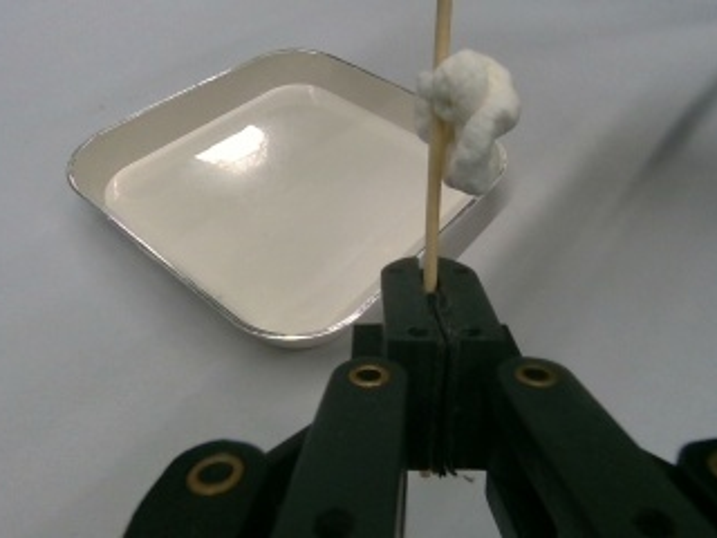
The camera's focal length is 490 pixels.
What is the distance between the camera and the tray seen at [269, 211]?
21 cm
How far is point [509, 364] from me, looking through this camera?
7 cm
Find the distance between point [229, 281] and the camera.
19 cm
is point [485, 436] closer than 4 cm to the camera
no
How much distance separates the camera from point [68, 402]?
16 cm
What's the range from the camera to point [458, 397]?
8 cm
